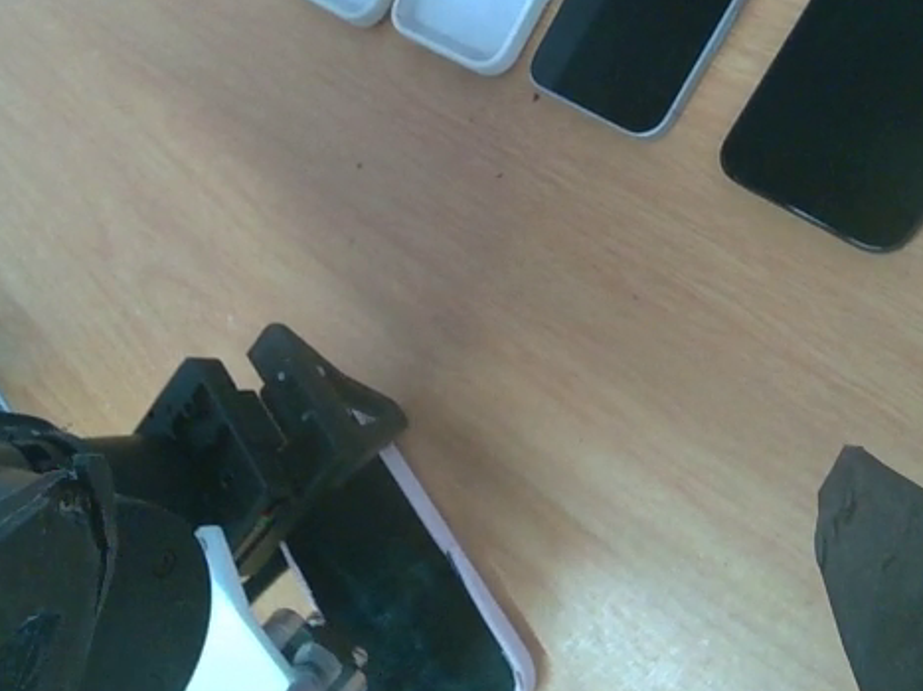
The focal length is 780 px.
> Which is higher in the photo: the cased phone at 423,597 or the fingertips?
The fingertips.
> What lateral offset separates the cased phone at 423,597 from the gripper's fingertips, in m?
0.016 metres to the left.
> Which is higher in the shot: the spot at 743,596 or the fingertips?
The fingertips.
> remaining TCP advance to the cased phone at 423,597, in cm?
15.0 centimetres.
